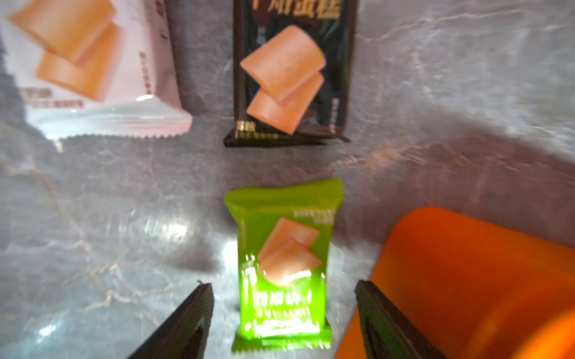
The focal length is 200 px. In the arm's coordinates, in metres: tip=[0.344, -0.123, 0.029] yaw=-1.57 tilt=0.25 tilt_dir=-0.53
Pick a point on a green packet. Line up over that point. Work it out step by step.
Green packet: at (283, 249)
Spot straight below the gripper: (284, 286)
Error right in the picture ≈ -0.001 m
Error up in the picture ≈ 0.019 m
Picture right, in the arm's axes = (cos(yaw), sin(yaw)) = (cos(-1.57), sin(-1.57)) = (0.001, -1.000)
Picture up, in the arm's axes = (-sin(yaw), cos(yaw)) = (1.000, 0.001)
Move = error right · picture right + error up · picture up = -0.001 · (0.001, -1.000) + 0.019 · (1.000, 0.001) = (0.019, 0.001) m
New position = tip + move = (0.344, -0.123) + (0.019, 0.001) = (0.363, -0.122) m
Length of the move = √(0.019² + 0.001²) = 0.019 m
Lined up to begin with (within 0.02 m)? 0.019 < 0.02, so yes
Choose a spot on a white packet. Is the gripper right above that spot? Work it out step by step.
White packet: at (93, 68)
Spot straight below the gripper: (284, 286)
Error right in the picture ≈ -0.063 m
Error up in the picture ≈ 0.089 m
Picture right, in the arm's axes = (cos(yaw), sin(yaw)) = (cos(-1.57), sin(-1.57)) = (0.001, -1.000)
Picture up, in the arm's axes = (-sin(yaw), cos(yaw)) = (1.000, 0.001)
Move = error right · picture right + error up · picture up = -0.063 · (0.001, -1.000) + 0.089 · (1.000, 0.001) = (0.089, 0.063) m
New position = tip + move = (0.344, -0.123) + (0.089, 0.063) = (0.433, -0.060) m
Length of the move = √(0.089² + 0.063²) = 0.109 m
Lined up (within 0.02 m)? 0.109 ≥ 0.02, so no
